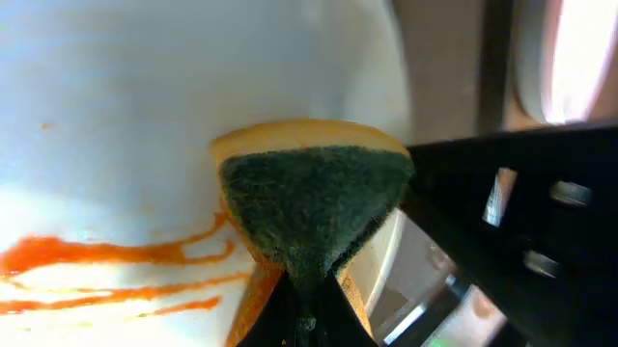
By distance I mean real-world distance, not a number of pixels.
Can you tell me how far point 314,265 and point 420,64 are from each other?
0.12 metres

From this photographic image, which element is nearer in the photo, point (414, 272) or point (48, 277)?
point (48, 277)

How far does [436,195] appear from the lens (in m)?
0.11

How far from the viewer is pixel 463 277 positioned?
0.24 meters

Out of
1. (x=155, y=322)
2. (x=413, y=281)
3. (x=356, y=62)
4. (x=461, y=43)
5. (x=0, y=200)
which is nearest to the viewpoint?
(x=0, y=200)

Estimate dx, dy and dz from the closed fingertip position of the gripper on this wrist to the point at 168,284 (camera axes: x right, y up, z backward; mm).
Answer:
(-44, -1, -3)

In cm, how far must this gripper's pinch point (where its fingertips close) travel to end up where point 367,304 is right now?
8.9

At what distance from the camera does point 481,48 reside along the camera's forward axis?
0.19 meters

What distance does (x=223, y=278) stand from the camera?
4.34 inches

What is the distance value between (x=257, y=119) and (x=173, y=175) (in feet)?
0.11

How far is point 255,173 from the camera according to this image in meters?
0.08

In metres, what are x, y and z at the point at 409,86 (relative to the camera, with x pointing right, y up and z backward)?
(0.048, 0.043, -0.152)

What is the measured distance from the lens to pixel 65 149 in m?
0.08

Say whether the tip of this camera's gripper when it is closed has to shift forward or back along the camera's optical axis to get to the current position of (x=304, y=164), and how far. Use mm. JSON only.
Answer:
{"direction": "back", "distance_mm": 18}

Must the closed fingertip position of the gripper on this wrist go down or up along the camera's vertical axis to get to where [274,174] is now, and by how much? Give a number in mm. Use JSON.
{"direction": "up", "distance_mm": 34}

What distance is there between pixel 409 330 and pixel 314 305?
164 millimetres

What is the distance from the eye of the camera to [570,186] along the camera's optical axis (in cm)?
8.3

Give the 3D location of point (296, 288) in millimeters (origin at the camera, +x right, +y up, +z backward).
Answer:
(-3, -28, -76)

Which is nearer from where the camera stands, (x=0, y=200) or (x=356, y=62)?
(x=0, y=200)

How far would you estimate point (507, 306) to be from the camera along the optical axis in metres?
0.10

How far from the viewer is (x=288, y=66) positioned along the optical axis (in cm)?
10.8

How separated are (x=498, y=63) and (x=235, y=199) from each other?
0.686 ft

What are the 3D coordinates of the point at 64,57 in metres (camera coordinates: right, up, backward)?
(-0.057, 0.027, -0.072)

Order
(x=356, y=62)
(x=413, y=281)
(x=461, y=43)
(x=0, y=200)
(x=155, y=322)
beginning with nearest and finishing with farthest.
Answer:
1. (x=0, y=200)
2. (x=155, y=322)
3. (x=356, y=62)
4. (x=461, y=43)
5. (x=413, y=281)

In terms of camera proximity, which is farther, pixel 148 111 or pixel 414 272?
pixel 414 272

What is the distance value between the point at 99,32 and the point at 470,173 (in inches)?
4.45

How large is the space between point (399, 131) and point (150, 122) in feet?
0.36
